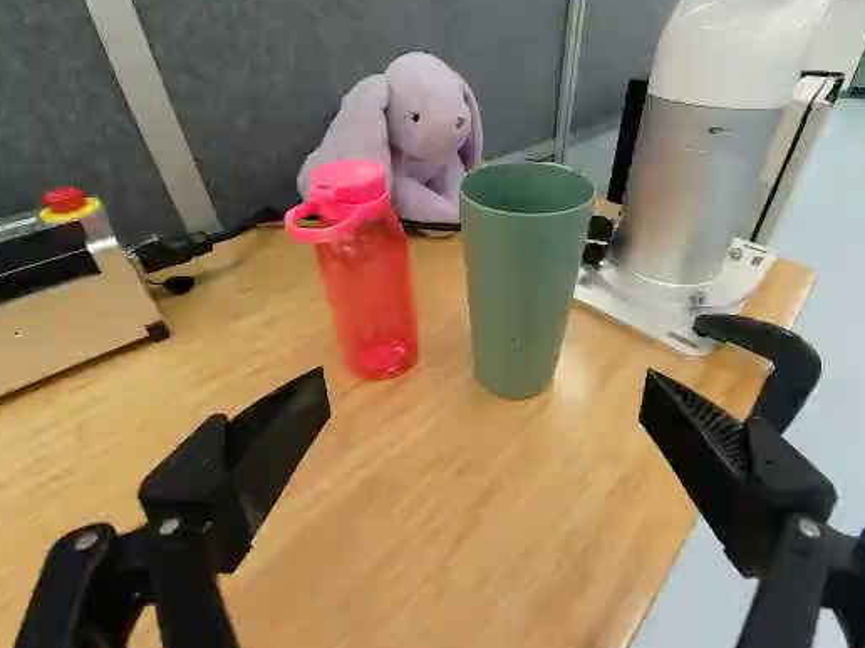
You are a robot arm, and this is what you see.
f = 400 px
### After rotating the photo 90 degrees clockwise, is the green cup higher or lower than the curved black clamp?
higher

### If a cursor moved straight across the picture from right to left, would it pass the curved black clamp before the pink bottle seen at (346, 216)?
yes

### Of the pink bottle seen at (346, 216) or the green cup, which would a left-moving sweep hit last?
the pink bottle

